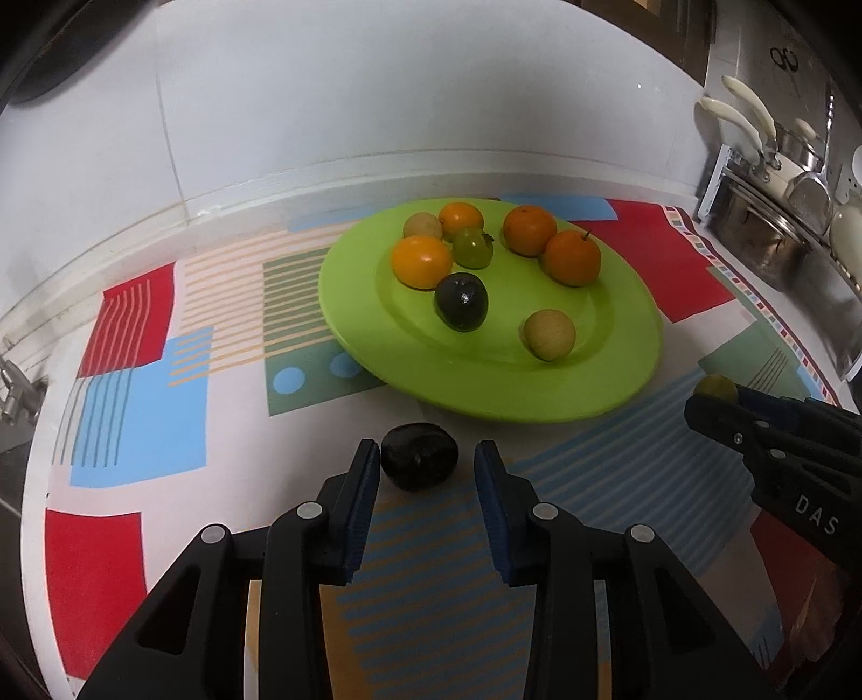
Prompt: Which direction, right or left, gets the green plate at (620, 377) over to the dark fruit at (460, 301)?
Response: left

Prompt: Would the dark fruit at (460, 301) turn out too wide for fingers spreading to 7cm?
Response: nope

